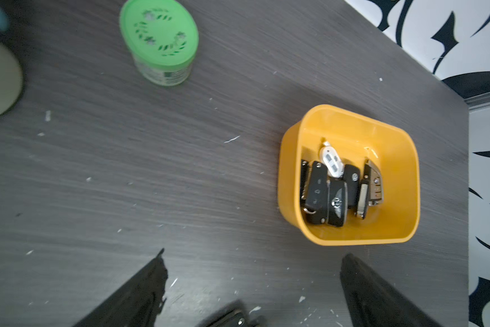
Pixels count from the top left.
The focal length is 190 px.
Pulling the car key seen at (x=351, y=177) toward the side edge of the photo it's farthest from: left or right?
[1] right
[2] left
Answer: [2]
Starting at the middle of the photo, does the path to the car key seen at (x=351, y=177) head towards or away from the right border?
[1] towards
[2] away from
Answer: [1]
